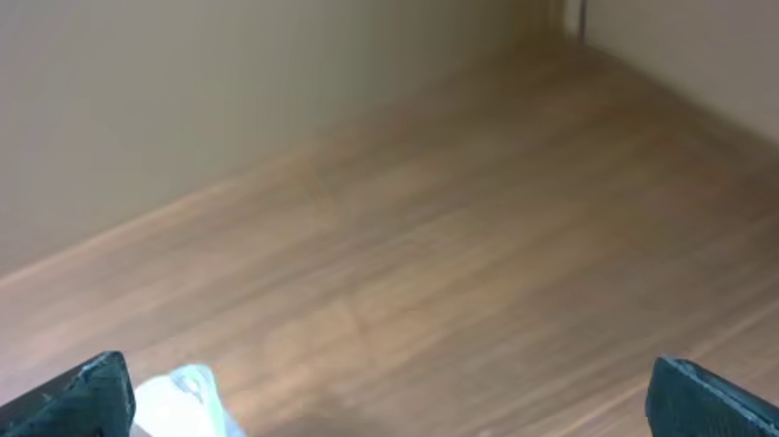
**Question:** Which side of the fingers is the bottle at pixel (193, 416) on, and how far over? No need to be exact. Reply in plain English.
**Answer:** The lateral move that lines the hand up with the bottle at pixel (193, 416) is 6 inches to the left.

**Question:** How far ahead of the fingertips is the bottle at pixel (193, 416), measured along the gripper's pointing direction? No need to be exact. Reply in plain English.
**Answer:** Depth-wise, along the approach, the bottle at pixel (193, 416) lies in front of the fingers by 8 inches.

